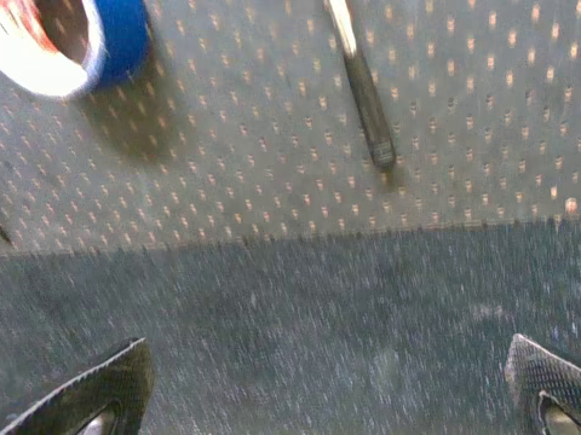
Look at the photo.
Left or right of the gripper: the pegboard at (551,94)?
=> right
I'm aiming for the tape roll at (67,46): left or right from here?
=> left
Give the vertical distance between the gripper's pointing direction and the tape roll at (67,46) in the hand-mounted camera view.
=> up 0.050 meters
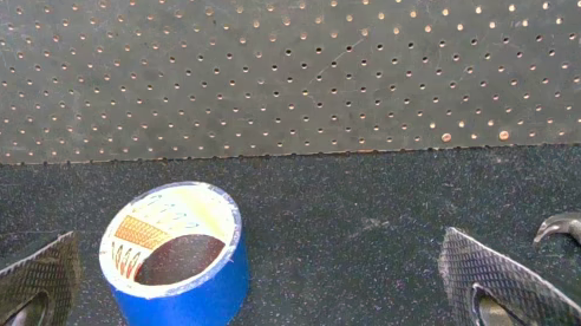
Left or right of the gripper: the tape roll at (174,265)?
=> left
I'm aiming for the pegboard at (324,26): left or right from here?
=> right
Give the vertical distance between the gripper's pointing direction and the tape roll at (174,265) in the hand-mounted camera view.
=> down 0.153 meters
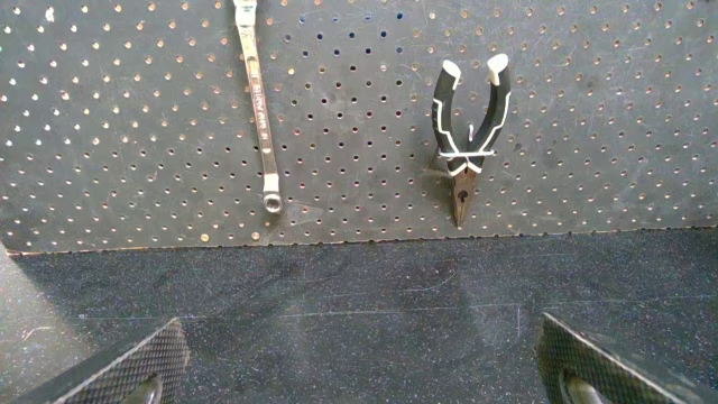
Left or right of the gripper: the pliers at (465,150)?
=> right
I'm aiming for the pegboard at (130,163): left or right from here?
=> left
